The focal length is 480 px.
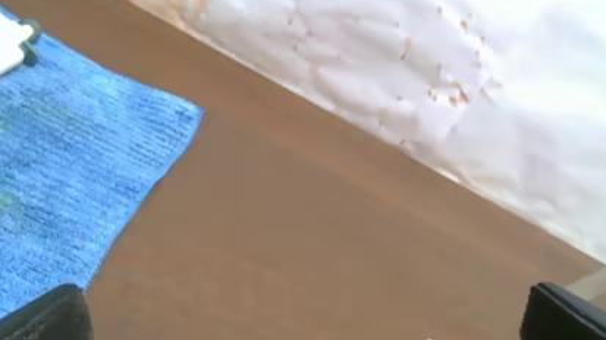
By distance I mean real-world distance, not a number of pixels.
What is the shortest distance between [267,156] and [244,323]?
0.20 meters

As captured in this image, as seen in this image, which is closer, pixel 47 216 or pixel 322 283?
pixel 47 216

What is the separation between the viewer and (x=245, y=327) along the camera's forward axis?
0.31m

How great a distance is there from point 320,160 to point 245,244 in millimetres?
182

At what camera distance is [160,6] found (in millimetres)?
567

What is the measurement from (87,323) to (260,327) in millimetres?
221

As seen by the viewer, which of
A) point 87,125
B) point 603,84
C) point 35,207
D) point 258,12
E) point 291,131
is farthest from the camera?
point 603,84

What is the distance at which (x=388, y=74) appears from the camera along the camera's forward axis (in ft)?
1.98

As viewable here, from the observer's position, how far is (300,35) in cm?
58.1

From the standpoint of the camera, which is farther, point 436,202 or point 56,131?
point 436,202

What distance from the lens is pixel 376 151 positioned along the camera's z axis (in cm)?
61.2

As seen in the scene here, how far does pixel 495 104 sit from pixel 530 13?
12.0 cm

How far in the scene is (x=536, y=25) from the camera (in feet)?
1.87

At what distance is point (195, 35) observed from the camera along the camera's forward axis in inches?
22.98

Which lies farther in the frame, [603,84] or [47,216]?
[603,84]

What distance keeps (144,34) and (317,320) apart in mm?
365

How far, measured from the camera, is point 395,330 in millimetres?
380

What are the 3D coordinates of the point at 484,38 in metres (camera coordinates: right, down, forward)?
(0.224, -0.162, 0.579)

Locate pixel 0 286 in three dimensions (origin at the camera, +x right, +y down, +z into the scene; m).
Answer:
(-0.152, 0.059, 0.240)

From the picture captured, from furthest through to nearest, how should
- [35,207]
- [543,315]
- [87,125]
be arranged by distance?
[87,125], [35,207], [543,315]

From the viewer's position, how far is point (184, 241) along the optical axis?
331 millimetres

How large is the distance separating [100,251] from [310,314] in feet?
0.49

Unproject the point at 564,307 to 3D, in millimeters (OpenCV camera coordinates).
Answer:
(44, 23, 81)
